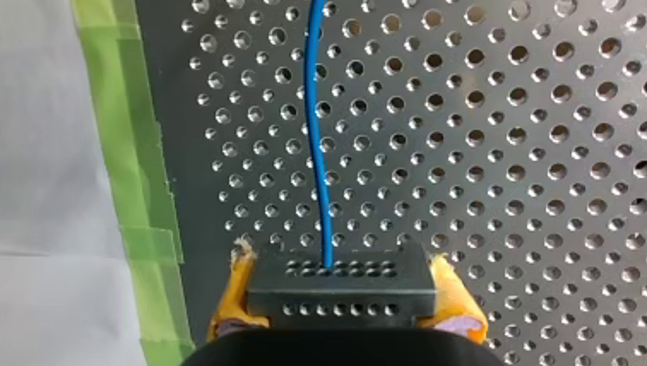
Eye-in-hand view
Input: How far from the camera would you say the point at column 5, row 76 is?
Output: 13.2 in from the camera.
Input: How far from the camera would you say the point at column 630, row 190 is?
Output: 10.3 in from the camera.
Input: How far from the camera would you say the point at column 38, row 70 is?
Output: 12.8 in from the camera.
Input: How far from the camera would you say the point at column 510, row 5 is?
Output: 9.6 in from the camera.
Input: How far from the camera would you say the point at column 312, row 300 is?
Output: 4.2 in from the camera.
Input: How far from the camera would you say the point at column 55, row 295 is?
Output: 15.5 in from the camera.
